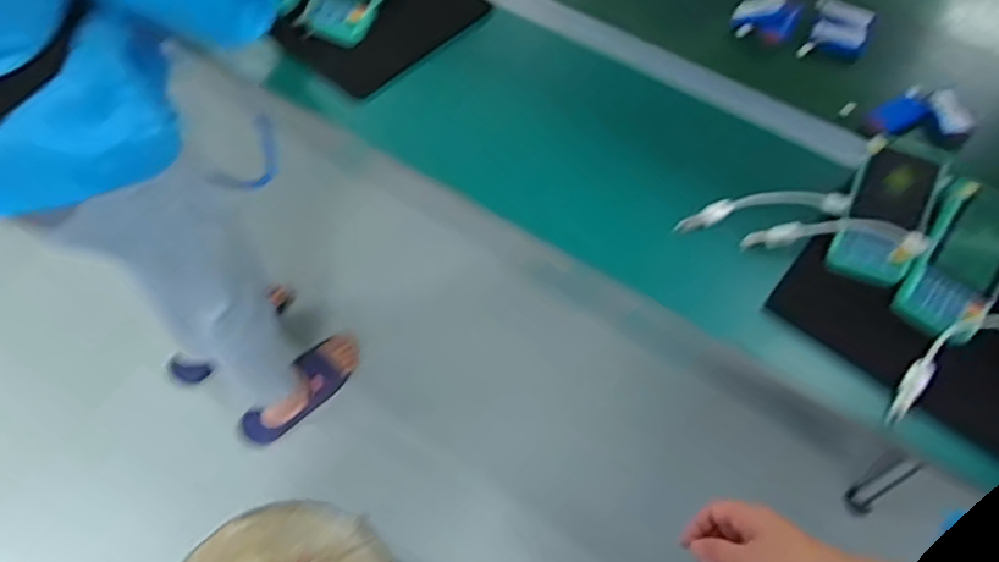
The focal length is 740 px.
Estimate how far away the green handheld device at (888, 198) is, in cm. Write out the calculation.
Endpoints: (913, 139), (859, 280)
Actual span ≈ 15.7 cm
Span in pixels = √((913 − 859)² + (280 − 139)²) = 151 px
Distance from the camera = focal length × actual span ÷ span in pixels = 740 × 15.7 ÷ 151 = 76.9 cm
